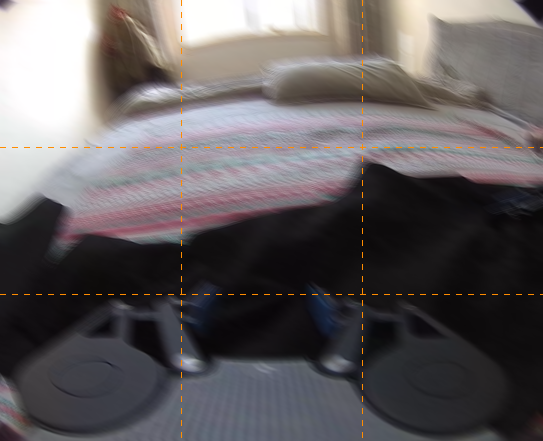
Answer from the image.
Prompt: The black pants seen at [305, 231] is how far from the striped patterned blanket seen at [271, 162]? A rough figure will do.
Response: 21 cm.

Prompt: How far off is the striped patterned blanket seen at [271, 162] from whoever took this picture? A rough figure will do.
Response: 37 cm.

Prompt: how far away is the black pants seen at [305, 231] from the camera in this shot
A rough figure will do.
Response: 19 cm.

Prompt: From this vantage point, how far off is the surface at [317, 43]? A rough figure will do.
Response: 192 cm.

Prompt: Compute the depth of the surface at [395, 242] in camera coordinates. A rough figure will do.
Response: 18 cm.

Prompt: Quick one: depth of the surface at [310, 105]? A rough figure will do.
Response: 73 cm.

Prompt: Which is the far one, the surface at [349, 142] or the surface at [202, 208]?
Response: The surface at [349, 142].

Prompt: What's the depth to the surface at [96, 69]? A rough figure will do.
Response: 143 cm.

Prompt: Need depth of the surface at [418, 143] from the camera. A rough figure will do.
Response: 40 cm.

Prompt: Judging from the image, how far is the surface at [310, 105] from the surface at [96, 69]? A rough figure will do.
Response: 194 cm.

